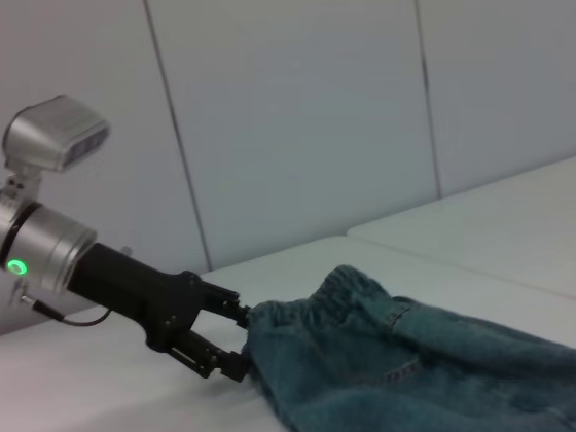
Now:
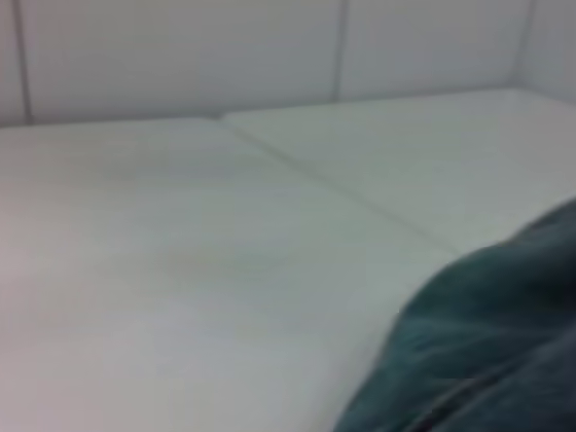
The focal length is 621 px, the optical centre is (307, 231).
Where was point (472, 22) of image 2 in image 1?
[546, 102]
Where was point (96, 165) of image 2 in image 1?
[263, 285]
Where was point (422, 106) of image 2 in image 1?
[520, 182]
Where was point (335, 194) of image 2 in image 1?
[448, 269]
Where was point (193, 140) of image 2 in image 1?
[330, 252]
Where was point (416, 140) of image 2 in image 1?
[516, 212]
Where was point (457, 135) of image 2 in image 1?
[554, 199]
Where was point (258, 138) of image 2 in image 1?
[380, 239]
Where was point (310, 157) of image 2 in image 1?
[424, 245]
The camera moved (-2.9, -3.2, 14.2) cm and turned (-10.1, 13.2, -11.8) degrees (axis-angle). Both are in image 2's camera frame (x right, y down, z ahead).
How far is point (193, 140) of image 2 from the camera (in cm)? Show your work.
Same point in image 1: (330, 252)
Lens distortion: small
Corrected for the turn = (330, 252) rotated by (10.1, -13.2, 11.8) degrees = (192, 131)
Shift in y = 131 - 140 = -9 px, too small to triangulate
Depth ≈ 64.3 cm
